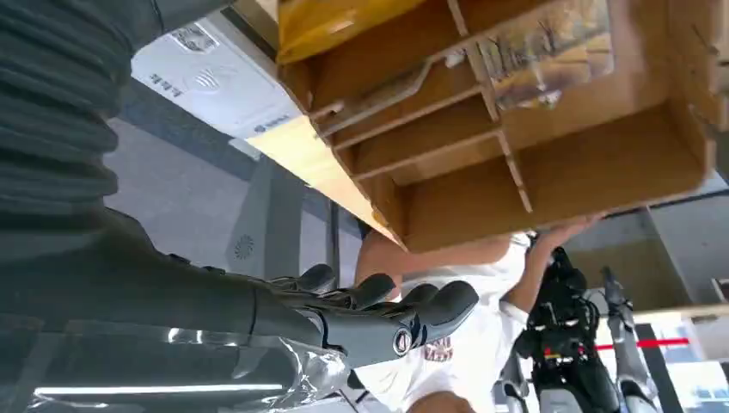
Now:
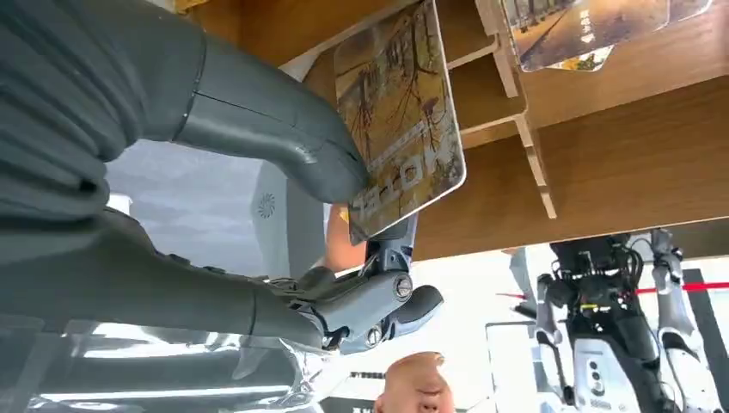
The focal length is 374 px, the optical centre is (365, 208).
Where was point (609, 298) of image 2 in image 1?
[570, 348]
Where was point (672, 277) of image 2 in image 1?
[626, 326]
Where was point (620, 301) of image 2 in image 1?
[581, 352]
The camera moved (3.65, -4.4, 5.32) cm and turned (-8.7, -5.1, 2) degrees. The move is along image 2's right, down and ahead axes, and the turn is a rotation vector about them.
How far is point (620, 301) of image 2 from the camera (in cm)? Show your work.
Same point in image 1: (581, 352)
Lens distortion: small
Corrected for the turn = (581, 352) rotated by (8.7, 5.1, -2) degrees = (621, 288)
Parallax in y = 288 - 301 = -13 px
Pixels from centre = 288 - 208 = 80 px
Depth = (focal length × move down - pixels from centre × move ahead) / parallax = (374 × (-4.4) - 80 × 5.32) / (-13) = (-1645.6 - 425.6) / (-13) = -2071.2 / (-13) = 159.3 cm
